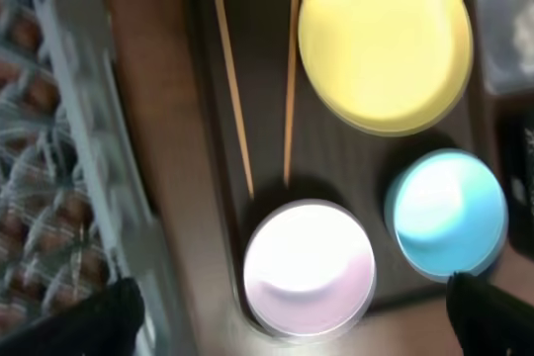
- Would a person facing the camera need to reach to their right to get the light-blue bowl located at (x=444, y=202)? Answer in JSON.
- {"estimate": "no"}
- Should a hand pushing the chopstick located at (x=222, y=35) toward the gripper rest on its right side, camera's view? Answer in JSON.
- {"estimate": "no"}
